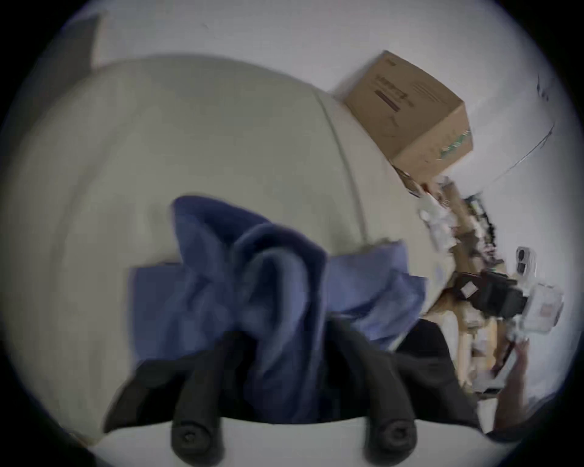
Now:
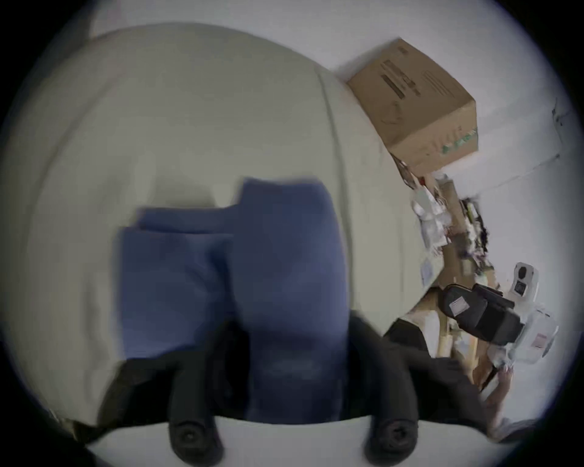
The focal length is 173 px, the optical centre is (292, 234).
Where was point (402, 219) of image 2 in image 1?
[411, 227]
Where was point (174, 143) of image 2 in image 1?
[218, 175]
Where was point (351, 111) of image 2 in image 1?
[353, 131]
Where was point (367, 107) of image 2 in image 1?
[365, 124]
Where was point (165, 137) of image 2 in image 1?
[207, 169]
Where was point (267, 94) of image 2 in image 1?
[284, 125]
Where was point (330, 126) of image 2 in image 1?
[340, 149]
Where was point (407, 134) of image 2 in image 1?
[406, 146]
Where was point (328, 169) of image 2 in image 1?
[345, 191]
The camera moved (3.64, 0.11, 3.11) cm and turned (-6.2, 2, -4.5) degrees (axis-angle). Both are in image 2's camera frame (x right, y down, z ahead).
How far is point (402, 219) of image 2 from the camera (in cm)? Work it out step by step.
In image 1: (411, 227)
Lens distortion: too large to triangulate
Estimated depth ≈ 41.6 cm
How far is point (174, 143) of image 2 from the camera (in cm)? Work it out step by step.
In image 1: (218, 175)
Lens distortion: too large to triangulate
Estimated depth ≈ 13.4 cm
